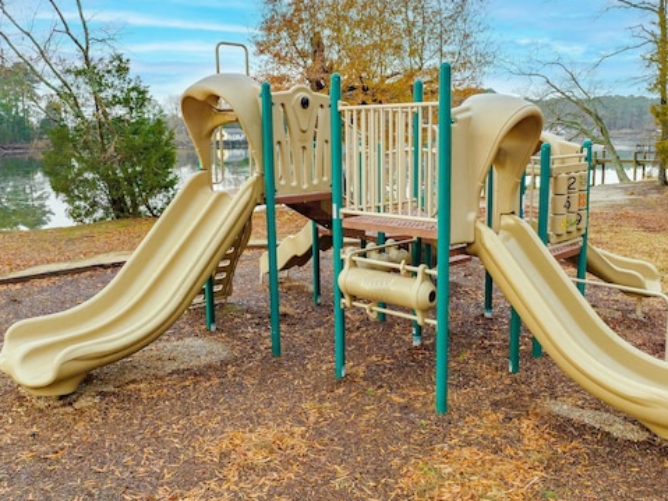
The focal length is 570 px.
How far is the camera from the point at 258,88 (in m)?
4.98

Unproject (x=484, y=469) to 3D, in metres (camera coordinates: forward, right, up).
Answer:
(3.22, 0.86, -1.24)

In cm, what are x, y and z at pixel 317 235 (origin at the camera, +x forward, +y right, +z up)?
(625, -18, 17)

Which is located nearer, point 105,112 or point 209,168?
point 209,168

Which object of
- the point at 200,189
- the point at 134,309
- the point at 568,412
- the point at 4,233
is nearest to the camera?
the point at 568,412

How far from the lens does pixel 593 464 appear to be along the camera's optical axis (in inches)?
128

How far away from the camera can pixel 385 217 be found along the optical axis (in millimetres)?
4288

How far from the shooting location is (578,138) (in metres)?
24.3

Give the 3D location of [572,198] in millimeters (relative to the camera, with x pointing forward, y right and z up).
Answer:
(4934, 2117, 459)

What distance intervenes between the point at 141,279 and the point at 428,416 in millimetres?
2871

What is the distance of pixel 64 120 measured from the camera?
1367cm

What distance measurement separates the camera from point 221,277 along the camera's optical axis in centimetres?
651

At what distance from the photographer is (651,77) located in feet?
54.3

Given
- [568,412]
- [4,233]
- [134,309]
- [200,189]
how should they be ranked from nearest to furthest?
[568,412], [134,309], [200,189], [4,233]

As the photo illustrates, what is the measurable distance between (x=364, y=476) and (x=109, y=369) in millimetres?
2662

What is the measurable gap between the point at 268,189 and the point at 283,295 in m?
2.46

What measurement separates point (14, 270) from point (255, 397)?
6.13 meters

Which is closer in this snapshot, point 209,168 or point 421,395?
point 421,395

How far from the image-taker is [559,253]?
4835 millimetres

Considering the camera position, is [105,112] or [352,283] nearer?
[352,283]

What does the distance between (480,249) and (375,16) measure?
12471 mm

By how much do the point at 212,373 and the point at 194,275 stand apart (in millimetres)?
821

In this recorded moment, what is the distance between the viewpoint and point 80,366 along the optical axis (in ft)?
13.6
